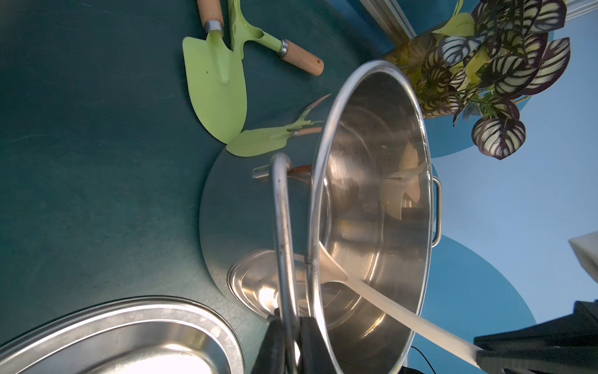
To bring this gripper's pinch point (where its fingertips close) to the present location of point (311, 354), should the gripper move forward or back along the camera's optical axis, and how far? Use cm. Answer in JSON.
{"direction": "back", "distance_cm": 2.6}

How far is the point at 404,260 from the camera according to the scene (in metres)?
0.286

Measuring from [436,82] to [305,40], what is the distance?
0.793 ft

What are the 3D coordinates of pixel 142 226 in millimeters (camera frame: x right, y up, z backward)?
(-143, -28, -194)

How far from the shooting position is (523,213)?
0.510 m

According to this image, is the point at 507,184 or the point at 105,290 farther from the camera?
the point at 507,184

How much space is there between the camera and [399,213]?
29.4cm

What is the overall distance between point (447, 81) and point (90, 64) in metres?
0.474

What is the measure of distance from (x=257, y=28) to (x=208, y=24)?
69 millimetres

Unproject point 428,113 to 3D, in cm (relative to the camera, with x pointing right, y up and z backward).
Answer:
(26.5, 15.1, -41.7)

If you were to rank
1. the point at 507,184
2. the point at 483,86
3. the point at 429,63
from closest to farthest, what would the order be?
the point at 483,86 < the point at 429,63 < the point at 507,184

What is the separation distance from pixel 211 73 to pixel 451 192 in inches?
26.39

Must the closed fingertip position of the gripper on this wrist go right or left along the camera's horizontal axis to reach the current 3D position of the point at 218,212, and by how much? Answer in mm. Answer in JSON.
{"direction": "left", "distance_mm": 74}

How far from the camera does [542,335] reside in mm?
163

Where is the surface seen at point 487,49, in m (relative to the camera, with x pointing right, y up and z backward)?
(0.272, 0.193, -0.297)

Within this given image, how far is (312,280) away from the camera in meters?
0.094

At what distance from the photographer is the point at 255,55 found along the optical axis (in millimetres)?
279

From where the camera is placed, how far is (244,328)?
0.271 m

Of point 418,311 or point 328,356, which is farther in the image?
point 418,311

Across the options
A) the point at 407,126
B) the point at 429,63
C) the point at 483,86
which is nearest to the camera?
the point at 407,126

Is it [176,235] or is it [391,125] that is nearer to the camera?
[176,235]

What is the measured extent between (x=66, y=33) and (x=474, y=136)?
20.07 inches

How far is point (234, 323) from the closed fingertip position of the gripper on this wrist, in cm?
20.8

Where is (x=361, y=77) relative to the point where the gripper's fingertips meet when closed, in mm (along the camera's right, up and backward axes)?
(42, 121, -40)

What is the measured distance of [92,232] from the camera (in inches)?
6.71

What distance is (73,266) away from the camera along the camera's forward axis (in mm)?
163

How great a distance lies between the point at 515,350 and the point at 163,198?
0.329 m
